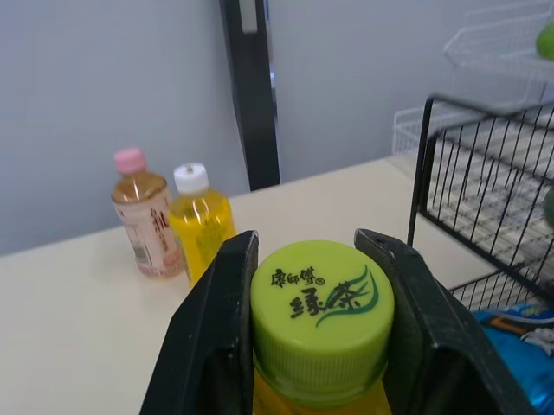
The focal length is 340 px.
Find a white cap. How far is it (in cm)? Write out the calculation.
Pixel: (191, 179)
Edge pixels: (174, 180), (207, 177)
Span in the image = sqrt((207 - 174)^2 + (180 - 177)^2) = 33 px
Real span: about 2.9 cm
Distance = focal length * real span / span in the image = 340 * 2.9 / 33 = 29.9 cm
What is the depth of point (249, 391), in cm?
6.5
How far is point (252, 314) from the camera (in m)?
0.070
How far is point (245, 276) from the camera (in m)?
0.073
